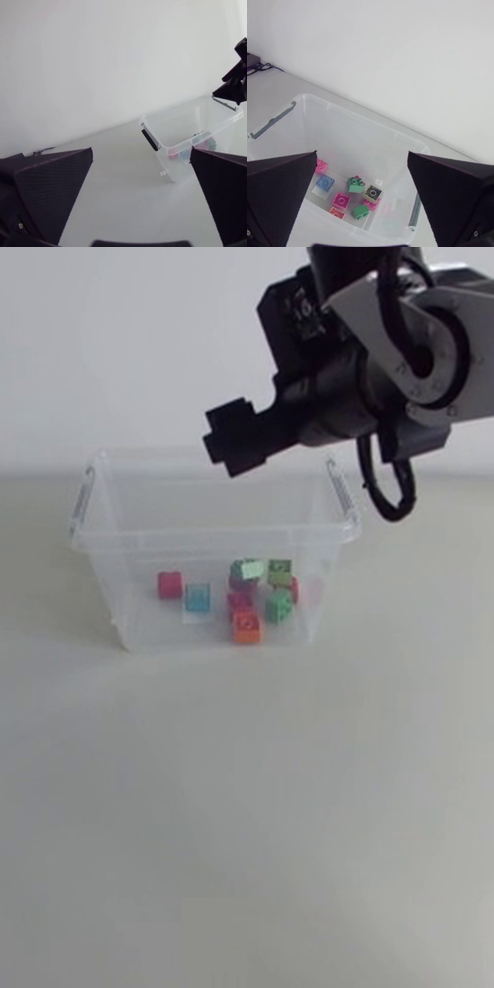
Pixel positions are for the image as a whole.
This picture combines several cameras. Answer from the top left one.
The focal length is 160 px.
Guess how far the spot at pixel (136, 81) is from the lens. Answer in mm.

730 mm

Any idea how far the container located at (167, 154) is from the desk located at (120, 171)? Answer in mm.

266 mm

Which sits closer to the camera, the desk located at (120, 171) or the container located at (167, 154), in this frame?

the container

Which one is deeper in the image, the spot at pixel (52, 80) or the bricks located at (203, 143)?

the spot at pixel (52, 80)

I want to know how far the spot at pixel (79, 148) is from the camera. Answer in mm.

742 mm

Where along the depth axis is the spot at pixel (174, 172), counting from the camera? Answer in mm.

405 mm

please estimate depth for the spot at pixel (199, 67)
Answer in mm.

747 mm

